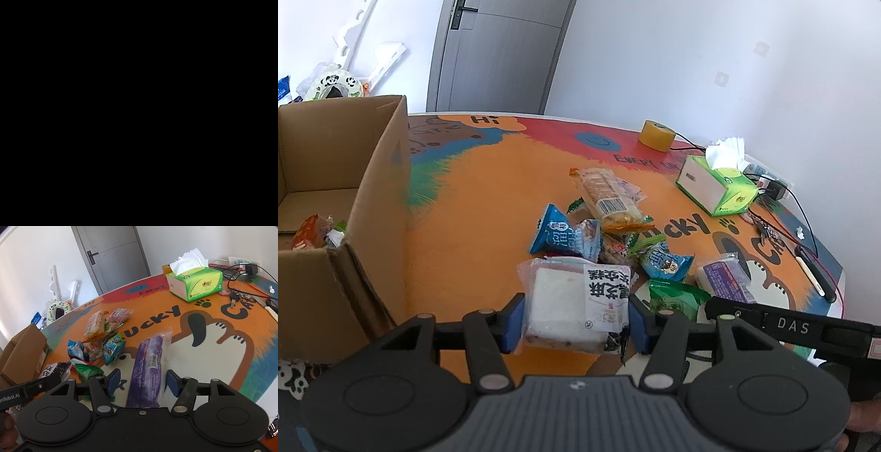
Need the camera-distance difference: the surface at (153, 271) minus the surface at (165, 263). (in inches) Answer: 16.4 inches
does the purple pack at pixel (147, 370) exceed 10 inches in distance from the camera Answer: No
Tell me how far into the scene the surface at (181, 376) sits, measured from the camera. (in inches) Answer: 6.3 inches
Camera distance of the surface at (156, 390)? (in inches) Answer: 4.4 inches
